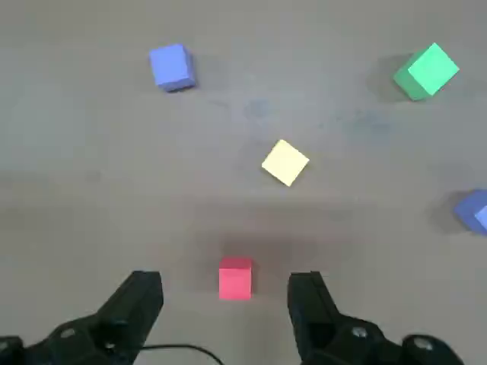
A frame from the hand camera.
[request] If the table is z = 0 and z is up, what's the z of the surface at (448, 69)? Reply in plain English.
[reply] Its height is 6.2 cm.
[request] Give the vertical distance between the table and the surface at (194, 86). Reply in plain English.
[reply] It's 0.0 cm up.
